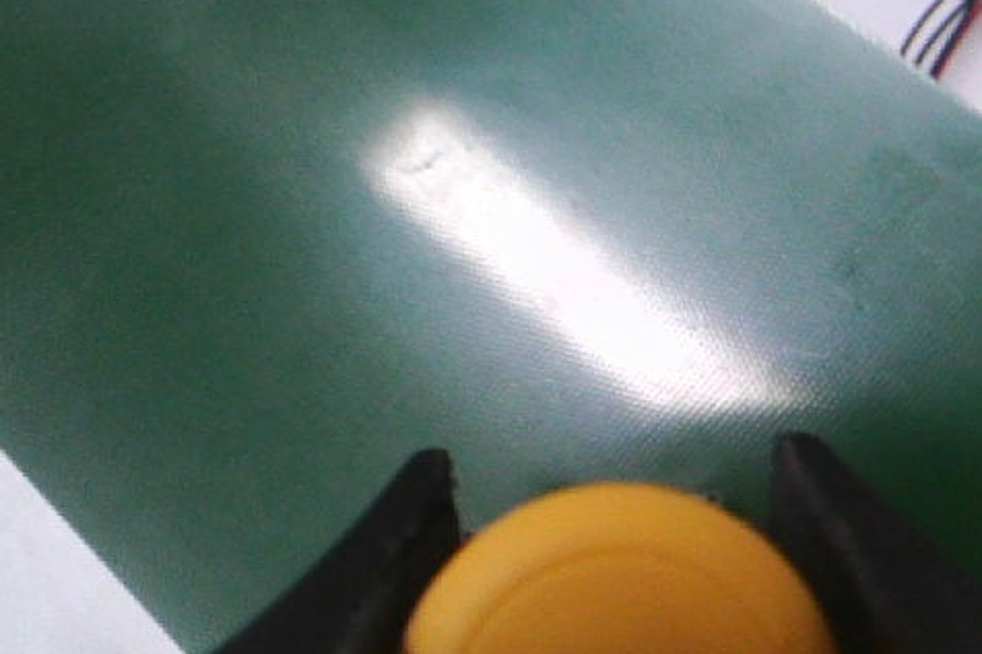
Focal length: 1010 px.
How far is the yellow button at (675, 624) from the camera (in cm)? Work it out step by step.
Actual size ≈ 3.7 cm
Endpoints: (411, 624), (824, 624)
Size in pixels = 824 − 411 = 413 px
Distance from the camera = focal length × actual size / size in pixels = 1010 × 3.7 / 413 = 9.0 cm
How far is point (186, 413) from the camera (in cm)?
17.0
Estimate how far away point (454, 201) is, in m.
0.170
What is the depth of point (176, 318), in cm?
17.3
